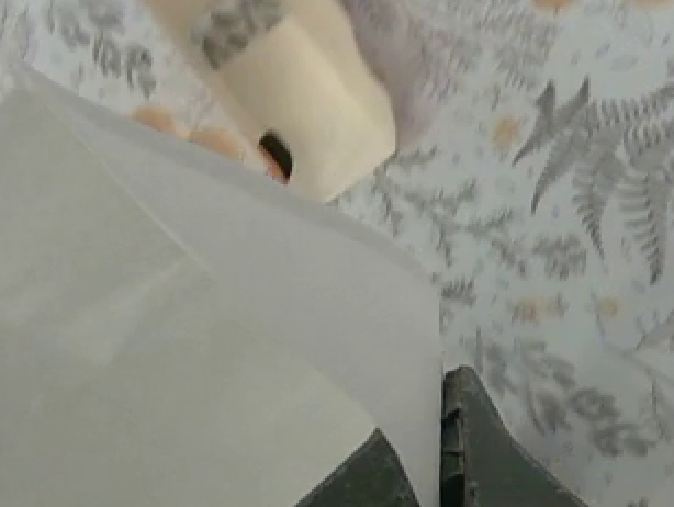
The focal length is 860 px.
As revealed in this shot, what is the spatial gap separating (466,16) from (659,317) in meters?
0.193

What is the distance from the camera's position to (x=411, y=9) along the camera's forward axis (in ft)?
1.565

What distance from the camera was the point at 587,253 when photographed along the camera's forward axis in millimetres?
433

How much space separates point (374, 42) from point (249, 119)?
81 millimetres

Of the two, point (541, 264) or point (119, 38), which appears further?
point (119, 38)

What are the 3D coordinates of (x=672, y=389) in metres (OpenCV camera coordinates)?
(0.168, 0.068, 0.412)

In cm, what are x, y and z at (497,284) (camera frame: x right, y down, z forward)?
(8.4, 1.6, 44.1)

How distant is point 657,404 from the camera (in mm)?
413

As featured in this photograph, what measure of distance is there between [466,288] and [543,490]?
0.360m

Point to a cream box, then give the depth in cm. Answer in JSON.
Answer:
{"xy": [238, 18], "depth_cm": 50.0}

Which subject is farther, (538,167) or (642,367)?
(538,167)

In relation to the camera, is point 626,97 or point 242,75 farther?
point 242,75

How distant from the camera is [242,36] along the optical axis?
0.497m

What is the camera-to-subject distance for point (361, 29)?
0.482 m

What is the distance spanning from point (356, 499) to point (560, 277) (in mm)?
364

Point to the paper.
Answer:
(128, 347)

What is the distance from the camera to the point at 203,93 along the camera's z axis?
1.631ft

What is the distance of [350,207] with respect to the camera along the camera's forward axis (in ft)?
1.535

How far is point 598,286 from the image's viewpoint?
42.9 centimetres
